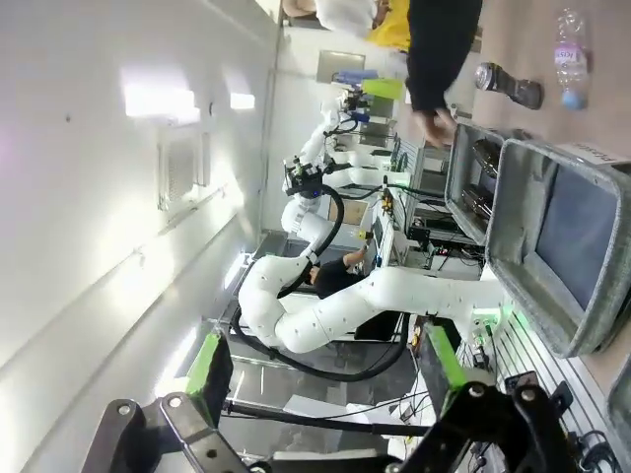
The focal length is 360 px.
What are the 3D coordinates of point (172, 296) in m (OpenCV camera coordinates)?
(-1.304, 0.482, 3.030)

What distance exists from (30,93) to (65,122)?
0.320 metres

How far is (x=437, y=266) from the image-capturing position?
2601 mm

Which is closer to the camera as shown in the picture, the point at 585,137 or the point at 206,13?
the point at 585,137

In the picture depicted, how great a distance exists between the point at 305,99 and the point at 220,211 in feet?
8.035

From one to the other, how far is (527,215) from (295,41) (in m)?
5.563

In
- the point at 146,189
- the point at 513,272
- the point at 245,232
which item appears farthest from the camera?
the point at 245,232

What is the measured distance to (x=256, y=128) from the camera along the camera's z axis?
193.06 inches

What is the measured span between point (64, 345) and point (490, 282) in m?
2.203

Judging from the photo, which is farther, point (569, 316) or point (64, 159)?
point (64, 159)

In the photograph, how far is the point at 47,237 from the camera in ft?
5.153

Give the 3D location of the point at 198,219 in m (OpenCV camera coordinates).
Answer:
(-1.171, -0.237, 3.426)

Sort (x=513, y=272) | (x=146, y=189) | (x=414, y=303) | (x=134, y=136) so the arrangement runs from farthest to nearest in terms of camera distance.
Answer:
(x=146, y=189)
(x=134, y=136)
(x=414, y=303)
(x=513, y=272)

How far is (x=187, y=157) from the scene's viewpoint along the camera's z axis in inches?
120.73

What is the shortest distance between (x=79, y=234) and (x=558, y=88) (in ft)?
7.570

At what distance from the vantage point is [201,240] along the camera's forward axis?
3.529 metres

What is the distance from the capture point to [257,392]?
3.506 metres

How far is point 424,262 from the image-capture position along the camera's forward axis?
8.727 ft

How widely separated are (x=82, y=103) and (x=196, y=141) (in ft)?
5.042

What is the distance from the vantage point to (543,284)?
0.488 m

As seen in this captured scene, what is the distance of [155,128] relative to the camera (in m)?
2.484

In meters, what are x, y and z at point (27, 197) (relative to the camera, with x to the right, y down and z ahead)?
(-1.484, -0.233, 1.392)

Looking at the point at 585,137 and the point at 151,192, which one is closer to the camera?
the point at 585,137
